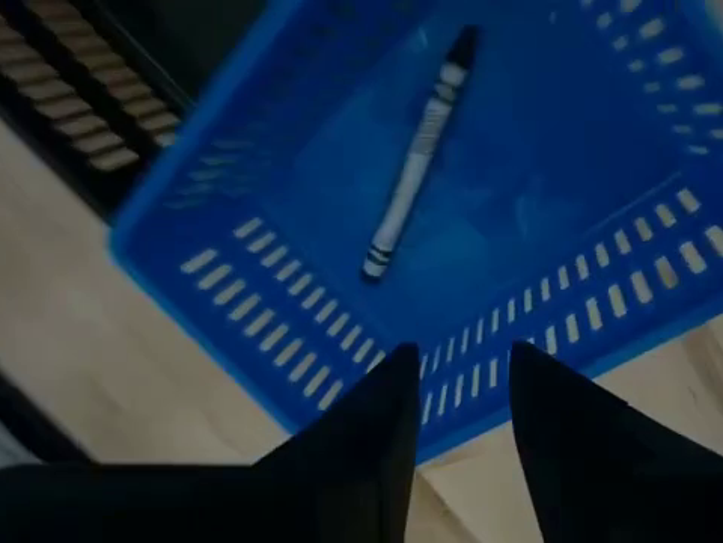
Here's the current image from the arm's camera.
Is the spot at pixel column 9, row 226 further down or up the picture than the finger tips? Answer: up
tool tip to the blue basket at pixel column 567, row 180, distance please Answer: around 77 millimetres
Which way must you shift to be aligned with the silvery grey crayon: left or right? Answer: left
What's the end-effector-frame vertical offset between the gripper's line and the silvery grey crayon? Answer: up by 37 millimetres
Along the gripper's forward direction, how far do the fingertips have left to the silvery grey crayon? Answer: around 68 millimetres
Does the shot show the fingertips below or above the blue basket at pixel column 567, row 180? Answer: below
